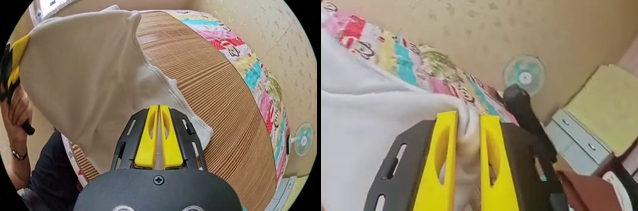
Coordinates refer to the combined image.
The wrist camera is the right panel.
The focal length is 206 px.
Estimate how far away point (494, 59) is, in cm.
197.2
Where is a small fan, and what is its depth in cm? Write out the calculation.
Position in the image: (524, 74)
Edges: (506, 66), (544, 80)
Span in pixels = √((544 − 506)² + (80 − 66)²) = 40 px
Actual span ≈ 37.2 cm
Depth = focal length × actual span ÷ span in pixels = 206 × 37.2 ÷ 40 = 191.6 cm
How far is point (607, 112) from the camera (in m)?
2.283
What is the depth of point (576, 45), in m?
2.186
